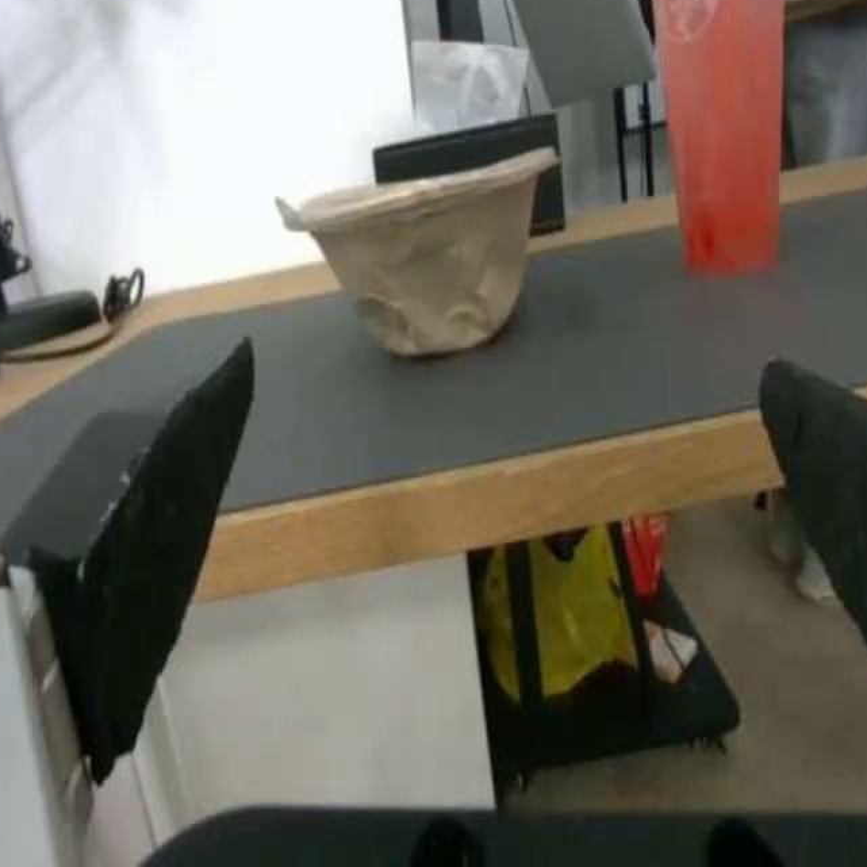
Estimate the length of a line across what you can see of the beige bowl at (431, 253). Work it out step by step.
Real size ~ 8.4 cm
Edges: (416, 179), (451, 351)
Size in pixels = sqrt((451 - 416)**2 + (351 - 179)**2) = 176 px
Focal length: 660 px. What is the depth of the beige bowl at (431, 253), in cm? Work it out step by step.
Depth = focal length * real size / size in pixels = 660 * 8.4 / 176 = 31.5 cm
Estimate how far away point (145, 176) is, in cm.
85.4
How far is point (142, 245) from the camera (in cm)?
86.9
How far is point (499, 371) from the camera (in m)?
0.322
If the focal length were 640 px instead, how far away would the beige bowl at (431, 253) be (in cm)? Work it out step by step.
Depth = focal length * real size / size in pixels = 640 * 8.4 / 176 = 30.5 cm
